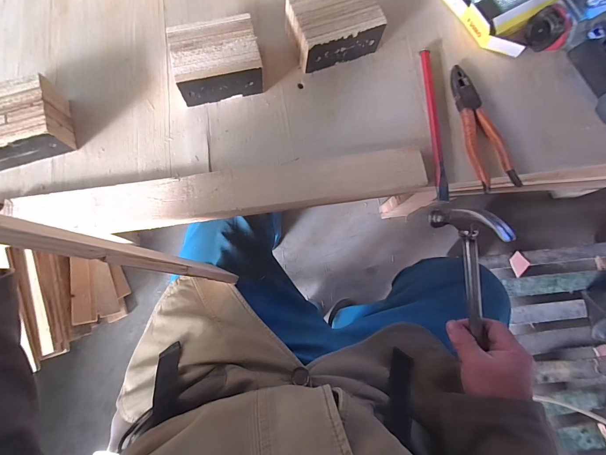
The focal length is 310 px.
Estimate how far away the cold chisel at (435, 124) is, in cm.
45.7
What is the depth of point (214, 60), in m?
0.423
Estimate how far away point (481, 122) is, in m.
0.446
